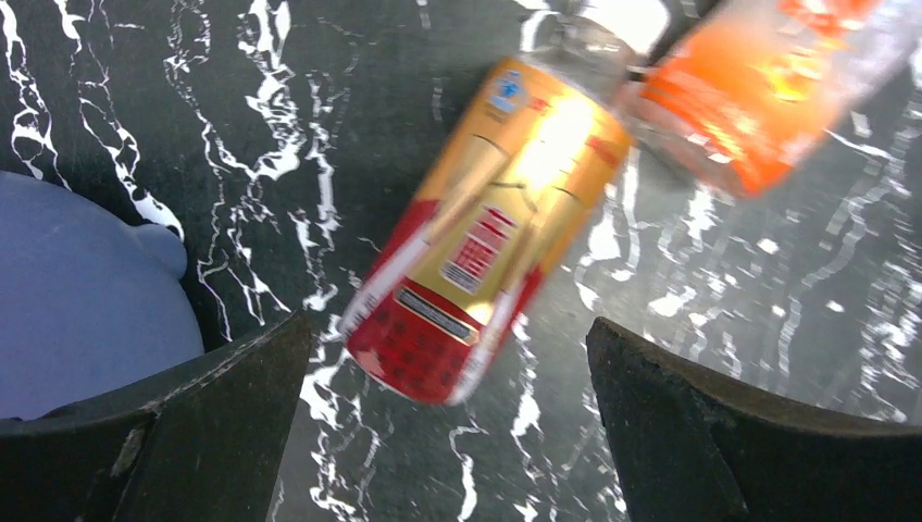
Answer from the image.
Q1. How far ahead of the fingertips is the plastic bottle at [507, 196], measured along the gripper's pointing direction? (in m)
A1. 0.051 m

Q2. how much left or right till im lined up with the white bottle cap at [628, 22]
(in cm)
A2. right: 8.0 cm

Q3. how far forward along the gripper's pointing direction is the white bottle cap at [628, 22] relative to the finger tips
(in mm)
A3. 137 mm

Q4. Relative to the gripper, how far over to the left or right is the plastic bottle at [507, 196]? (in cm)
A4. right: 2.2 cm

